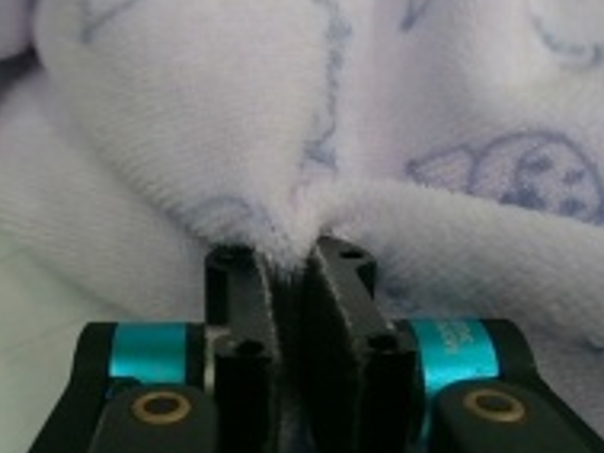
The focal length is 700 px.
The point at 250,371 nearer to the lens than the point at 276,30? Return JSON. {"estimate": true}
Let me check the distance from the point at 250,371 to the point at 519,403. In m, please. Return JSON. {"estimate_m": 0.03}
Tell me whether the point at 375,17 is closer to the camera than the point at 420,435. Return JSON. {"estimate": false}
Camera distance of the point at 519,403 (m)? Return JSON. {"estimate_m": 0.07}
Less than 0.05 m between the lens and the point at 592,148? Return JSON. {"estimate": false}
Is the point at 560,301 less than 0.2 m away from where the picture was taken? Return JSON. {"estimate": true}
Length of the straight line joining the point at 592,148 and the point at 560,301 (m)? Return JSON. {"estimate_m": 0.03}
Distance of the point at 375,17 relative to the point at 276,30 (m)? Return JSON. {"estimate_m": 0.03}
